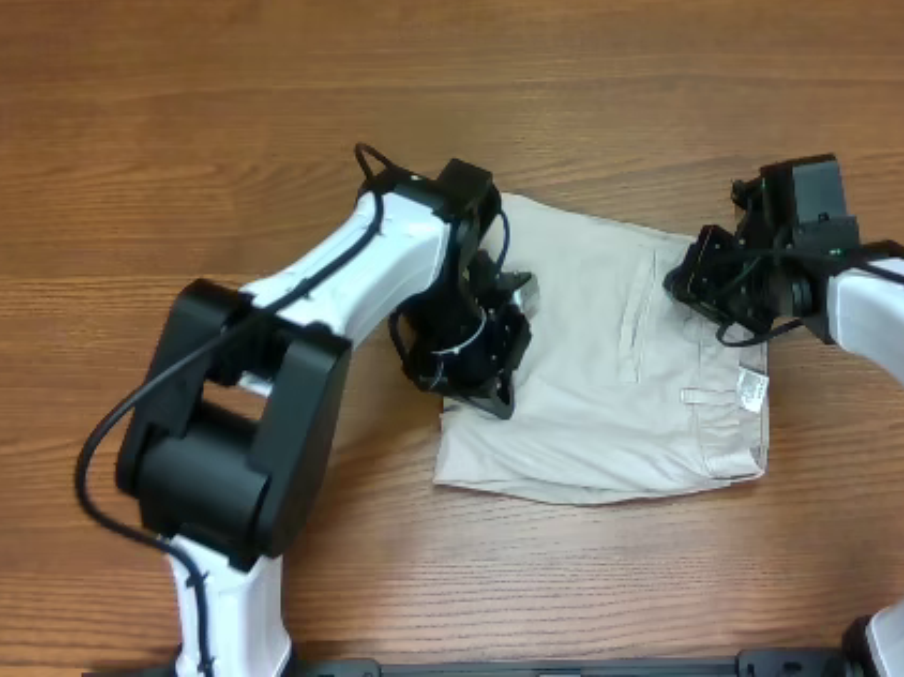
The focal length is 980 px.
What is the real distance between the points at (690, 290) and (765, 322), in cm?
8.9
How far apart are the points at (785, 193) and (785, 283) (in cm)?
8.8
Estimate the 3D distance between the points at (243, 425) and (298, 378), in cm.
5.0
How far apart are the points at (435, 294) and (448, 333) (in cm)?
4.0
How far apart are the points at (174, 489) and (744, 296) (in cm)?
48.9
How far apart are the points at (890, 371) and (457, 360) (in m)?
0.33
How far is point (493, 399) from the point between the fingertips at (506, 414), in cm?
5.8
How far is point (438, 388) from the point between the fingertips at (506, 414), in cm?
8.9
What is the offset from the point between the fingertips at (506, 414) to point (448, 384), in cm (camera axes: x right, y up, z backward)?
-4.7, 3.4, 7.2
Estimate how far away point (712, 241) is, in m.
0.84
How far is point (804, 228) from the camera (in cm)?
73.5
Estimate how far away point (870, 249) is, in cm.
69.6
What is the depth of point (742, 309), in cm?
82.6
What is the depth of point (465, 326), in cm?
77.6
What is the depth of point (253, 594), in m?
0.58
